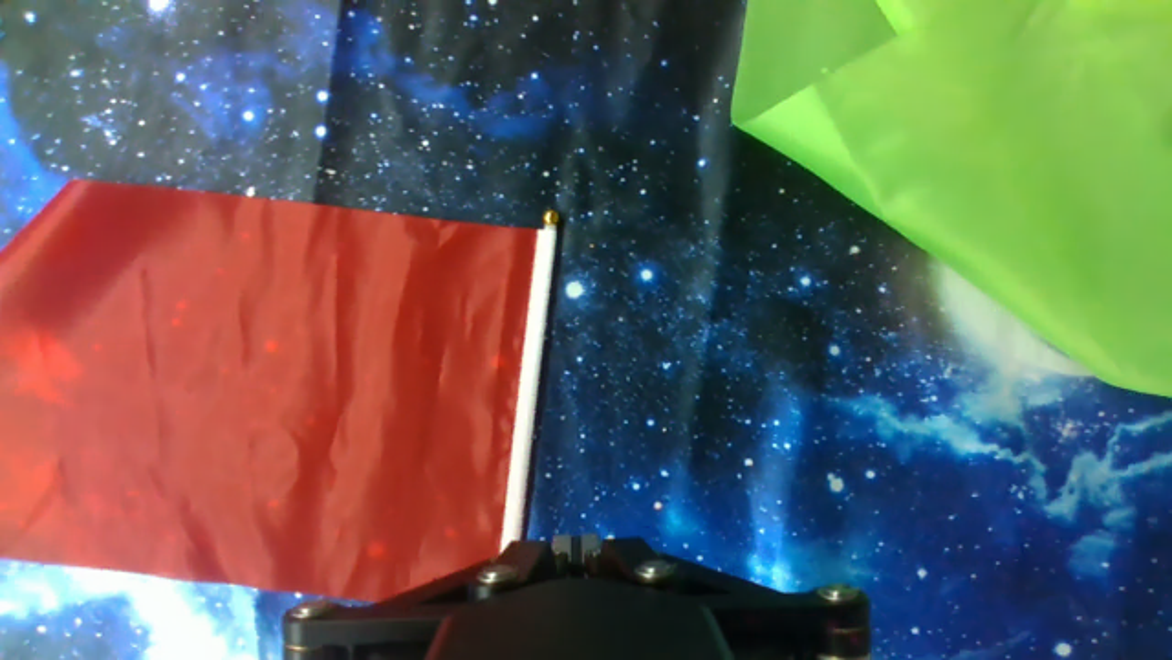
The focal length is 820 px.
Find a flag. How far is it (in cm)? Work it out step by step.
Location: (270, 354)
Edges: (243, 584), (282, 203)
Size in the image = sqrt((282 - 243)^2 + (584 - 203)^2) = 383 px
True size: about 19.7 cm
Distance = focal length * true size / size in the image = 820 * 19.7 / 383 = 42.2 cm
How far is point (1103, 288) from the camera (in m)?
0.412
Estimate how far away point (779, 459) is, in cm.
42.7
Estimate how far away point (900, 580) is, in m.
0.426
